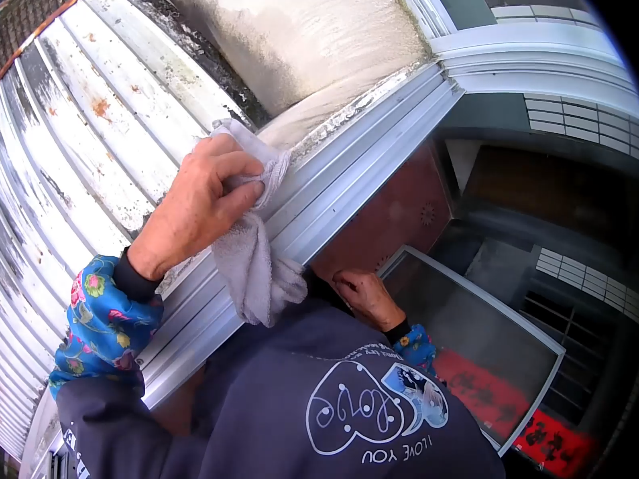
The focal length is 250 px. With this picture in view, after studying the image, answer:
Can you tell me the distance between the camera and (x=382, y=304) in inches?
15.74

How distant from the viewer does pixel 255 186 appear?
0.23 metres

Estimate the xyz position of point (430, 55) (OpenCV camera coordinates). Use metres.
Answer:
(0.260, -0.401, 0.393)

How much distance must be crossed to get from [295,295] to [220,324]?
10.5 centimetres

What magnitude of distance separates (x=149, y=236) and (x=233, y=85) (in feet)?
4.25

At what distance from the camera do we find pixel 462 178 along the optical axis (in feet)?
5.68

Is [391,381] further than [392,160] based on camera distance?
No

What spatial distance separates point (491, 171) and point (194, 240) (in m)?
1.96

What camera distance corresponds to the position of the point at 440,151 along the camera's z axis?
1.59 m

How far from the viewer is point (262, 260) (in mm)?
255

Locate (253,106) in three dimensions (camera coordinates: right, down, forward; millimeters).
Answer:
(-342, -738, 1194)

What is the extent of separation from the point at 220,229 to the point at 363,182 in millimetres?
222

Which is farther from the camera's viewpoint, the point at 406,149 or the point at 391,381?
the point at 406,149

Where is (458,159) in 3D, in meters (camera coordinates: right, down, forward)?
(1.074, -0.604, 1.608)

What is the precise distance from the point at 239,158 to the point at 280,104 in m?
0.97

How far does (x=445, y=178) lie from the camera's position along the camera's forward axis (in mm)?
1721

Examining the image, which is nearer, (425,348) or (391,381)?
(391,381)

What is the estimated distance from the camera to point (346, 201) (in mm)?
341

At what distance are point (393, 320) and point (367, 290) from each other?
2.71 inches

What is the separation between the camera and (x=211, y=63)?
1018mm

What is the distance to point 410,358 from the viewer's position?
35.7 centimetres
